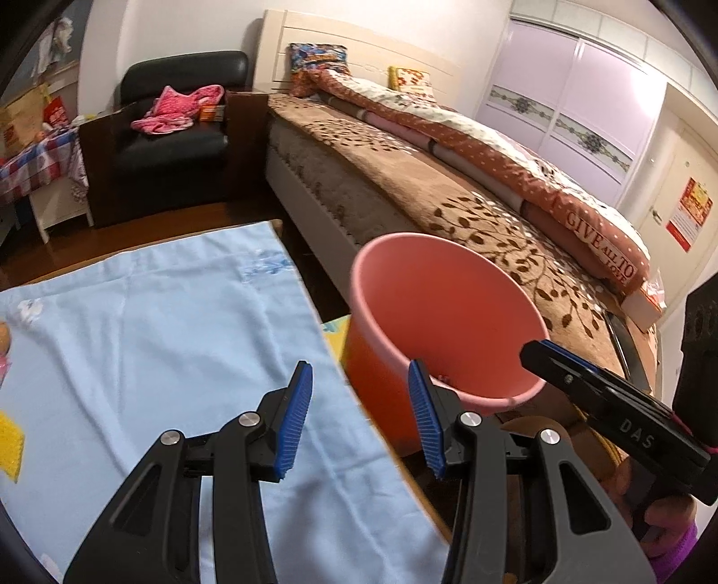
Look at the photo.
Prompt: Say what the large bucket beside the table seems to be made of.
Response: The bucket seems to be made of plastic.

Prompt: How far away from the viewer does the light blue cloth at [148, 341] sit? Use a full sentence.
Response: The light blue cloth at [148, 341] appears at a camera distance of 178 millimetres.

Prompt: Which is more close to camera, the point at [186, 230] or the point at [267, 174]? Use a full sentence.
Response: Comparing the point at [186, 230] and the point at [267, 174], the smaller distance from the camera belongs to the point at [186, 230].

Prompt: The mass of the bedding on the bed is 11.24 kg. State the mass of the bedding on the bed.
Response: 11.24 kg

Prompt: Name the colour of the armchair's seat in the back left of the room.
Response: The armchair's seat is black.

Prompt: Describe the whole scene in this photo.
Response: A gripper with two fingers reaches over a cloth-covered table in a bedroom, with a round bucket standing just beyond the table's edge. Behind it are a bed with patterned bedding and an armchair with a bright cloth draped over it. A wardrobe with sliding doors and a door with a poster are on the right.

